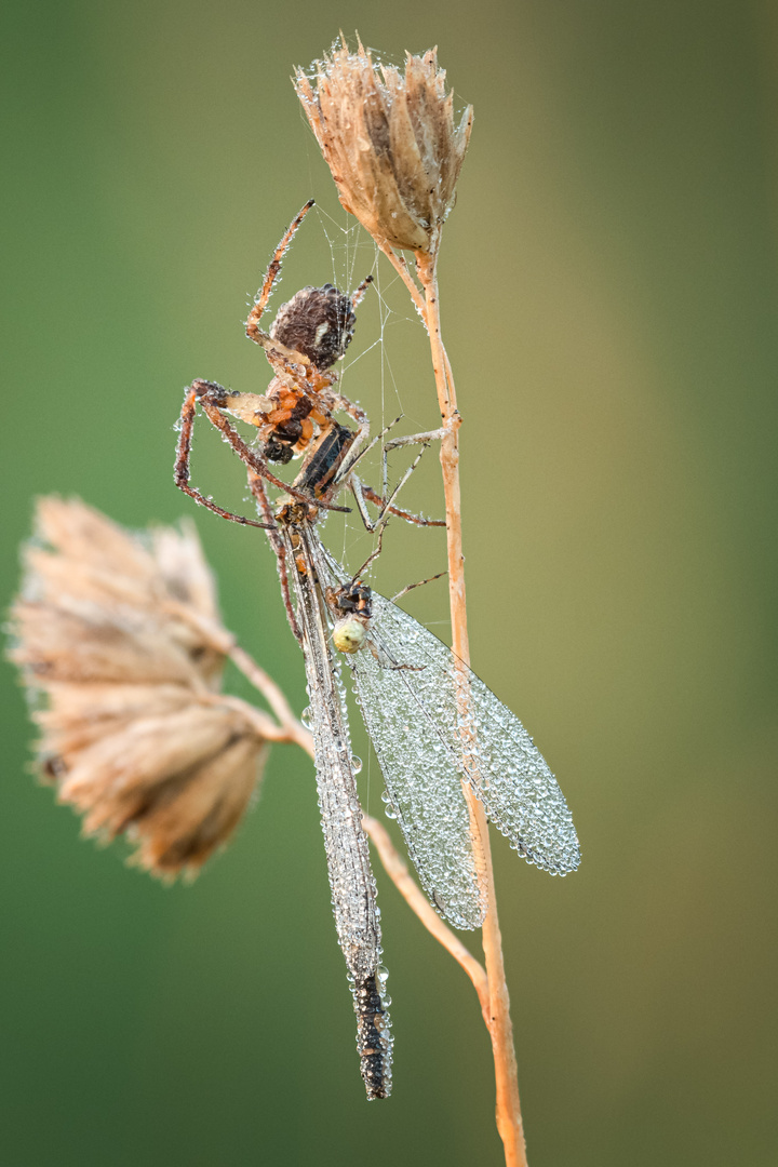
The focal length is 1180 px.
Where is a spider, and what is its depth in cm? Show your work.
Position in the image: (297, 412)
Edges: (297, 636), (302, 209)
Span in pixels = sqrt((302 - 297)^2 + (636 - 209)^2) = 427 px
Real span: about 2.1 cm
Distance from the camera = focal length * real span / span in pixels = 1180 * 2.1 / 427 = 5.8 cm
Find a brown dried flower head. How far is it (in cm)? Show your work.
Position in the image: (132, 686)
Edges: (72, 500), (195, 872)
Span in pixels = sqrt((195 - 72)^2 + (872 - 500)^2) = 392 px
Real span: about 2.0 cm
Distance from the camera = focal length * real span / span in pixels = 1180 * 2.0 / 392 = 6.0 cm
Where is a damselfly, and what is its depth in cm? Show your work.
Position in the image: (379, 660)
Edges: (281, 241), (386, 1095)
Span in pixels = sqrt((386 - 281)^2 + (1095 - 241)^2) = 860 px
Real span: about 4.2 cm
Distance from the camera = focal length * real span / span in pixels = 1180 * 4.2 / 860 = 5.8 cm
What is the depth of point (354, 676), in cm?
6.2
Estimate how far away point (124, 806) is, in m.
0.06
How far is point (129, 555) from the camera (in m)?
0.07
